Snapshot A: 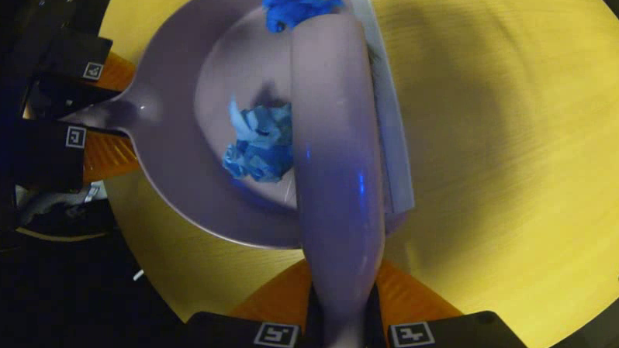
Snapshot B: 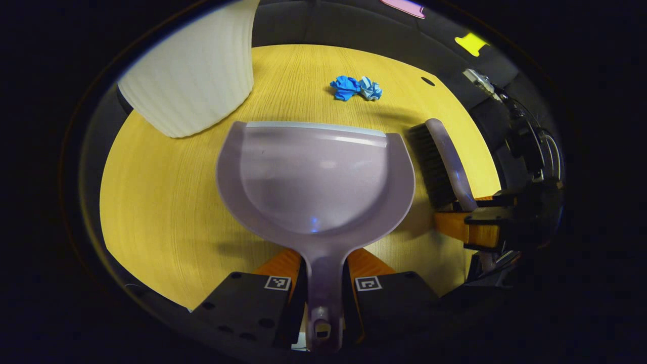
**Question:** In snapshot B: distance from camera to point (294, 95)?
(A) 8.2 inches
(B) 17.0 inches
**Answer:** A

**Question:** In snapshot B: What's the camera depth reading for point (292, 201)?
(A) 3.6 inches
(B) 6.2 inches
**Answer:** B

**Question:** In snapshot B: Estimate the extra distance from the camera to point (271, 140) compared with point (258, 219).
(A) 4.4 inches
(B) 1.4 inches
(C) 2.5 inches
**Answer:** B

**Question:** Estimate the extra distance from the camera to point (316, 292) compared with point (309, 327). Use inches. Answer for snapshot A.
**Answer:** 1.0 inches

